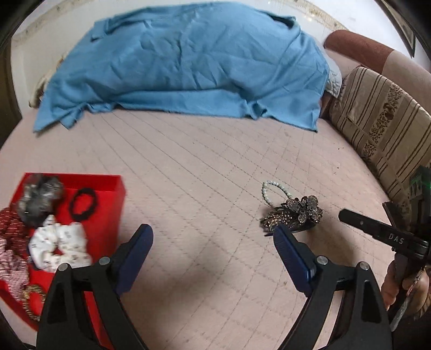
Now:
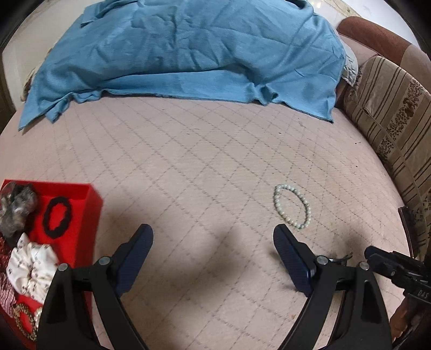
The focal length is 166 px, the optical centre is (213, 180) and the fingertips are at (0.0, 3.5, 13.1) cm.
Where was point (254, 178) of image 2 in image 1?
[246, 176]
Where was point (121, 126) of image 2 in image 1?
[136, 135]
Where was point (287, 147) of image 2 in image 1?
[274, 153]
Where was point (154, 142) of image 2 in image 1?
[166, 148]
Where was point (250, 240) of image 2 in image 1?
[244, 220]
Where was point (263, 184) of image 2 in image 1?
[253, 180]
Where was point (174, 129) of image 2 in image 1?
[181, 139]
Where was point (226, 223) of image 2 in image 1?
[225, 209]
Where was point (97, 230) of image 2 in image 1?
[121, 217]
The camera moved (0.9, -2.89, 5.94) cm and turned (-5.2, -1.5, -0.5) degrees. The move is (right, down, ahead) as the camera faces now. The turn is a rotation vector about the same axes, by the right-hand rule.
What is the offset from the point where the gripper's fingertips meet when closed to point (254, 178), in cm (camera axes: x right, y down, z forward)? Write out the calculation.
In image 1: (246, 176)
Lens distortion: small
Without the rotation = (246, 176) rotated by (5.2, 1.5, 0.5) degrees = (251, 161)
Disparity in y = 161 - 178 = -17 px
Pixels from centre = 161 - 180 = -19 px
Depth = (focal length × move down - pixels from centre × move ahead) / disparity = (166 × (-2.89) - (-19) × 5.94) / (-17) = (-479.74 - (-112.86)) / (-17) = -366.88 / (-17) = 21.6 cm
Right of the camera = (x - centre x) × depth / focal length = (254 - 213) × 21.6 / 166 = 5.3 cm
Down from the camera = (y - centre y) × depth / focal length = (178 - 180) × 21.6 / 166 = -0.3 cm
From the fingertips = (right, down, depth) - fingertips = (5.3, -0.3, 21.6) - (0.0, 3.5, 13.1) = (5.3, -3.8, 8.5) cm
Between the fingers? no
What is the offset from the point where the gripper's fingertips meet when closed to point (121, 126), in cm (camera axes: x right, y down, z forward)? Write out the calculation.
In image 1: (136, 135)
Lens distortion: too large to triangulate
Estimated depth ≈ 24.3 cm
Right of the camera ≈ -15.9 cm
Down from the camera ≈ -9.3 cm
From the fingertips = (right, down, depth) - fingertips = (-15.9, -9.3, 24.3) - (0.0, 3.5, 13.1) = (-15.9, -12.8, 11.2) cm
Between the fingers? no
